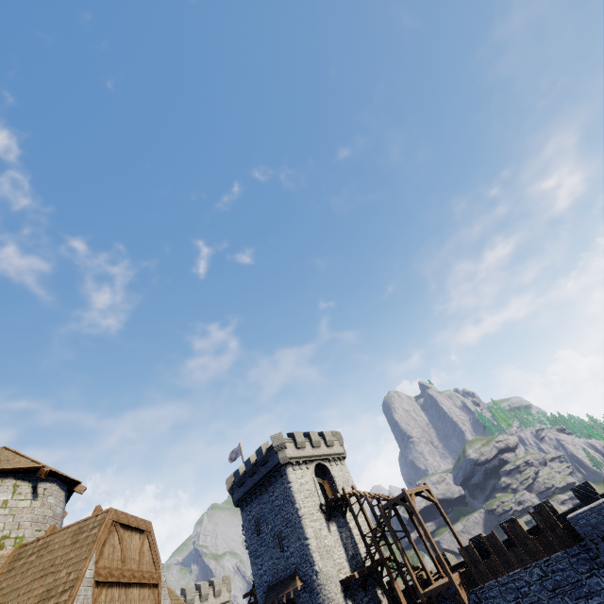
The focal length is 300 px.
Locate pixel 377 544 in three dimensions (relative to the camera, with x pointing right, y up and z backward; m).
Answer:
(6.57, -20.93, -26.11)

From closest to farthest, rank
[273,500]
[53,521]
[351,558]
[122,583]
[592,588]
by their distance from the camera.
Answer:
[122,583] < [53,521] < [592,588] < [351,558] < [273,500]

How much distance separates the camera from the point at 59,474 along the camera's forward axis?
12.7 m

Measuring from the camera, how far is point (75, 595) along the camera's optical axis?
7812 mm

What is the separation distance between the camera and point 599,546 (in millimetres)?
17297

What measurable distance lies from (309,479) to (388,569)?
1050 cm

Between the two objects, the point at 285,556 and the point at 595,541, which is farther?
the point at 285,556

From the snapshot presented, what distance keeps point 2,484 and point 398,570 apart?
95.5 ft

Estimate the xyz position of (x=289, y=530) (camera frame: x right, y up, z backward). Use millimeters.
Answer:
(-1255, -22545, -29750)

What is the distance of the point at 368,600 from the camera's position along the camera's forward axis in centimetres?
2670

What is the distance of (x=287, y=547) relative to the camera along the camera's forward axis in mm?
29375

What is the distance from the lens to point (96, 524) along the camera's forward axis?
9.90 m

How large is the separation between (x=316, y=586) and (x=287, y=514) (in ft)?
19.9

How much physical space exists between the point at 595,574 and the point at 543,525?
280 centimetres

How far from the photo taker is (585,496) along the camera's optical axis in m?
21.1

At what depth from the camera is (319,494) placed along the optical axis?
3198 centimetres

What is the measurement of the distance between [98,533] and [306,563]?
82.9 feet

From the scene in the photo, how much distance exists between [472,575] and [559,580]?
5.26m

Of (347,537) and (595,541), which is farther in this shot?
(347,537)

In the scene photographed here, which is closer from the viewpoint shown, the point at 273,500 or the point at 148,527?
the point at 148,527

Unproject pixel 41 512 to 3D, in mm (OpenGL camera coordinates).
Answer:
(-10004, -8087, -11578)

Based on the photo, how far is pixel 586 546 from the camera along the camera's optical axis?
59.0 ft

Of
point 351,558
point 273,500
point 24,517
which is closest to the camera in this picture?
point 24,517
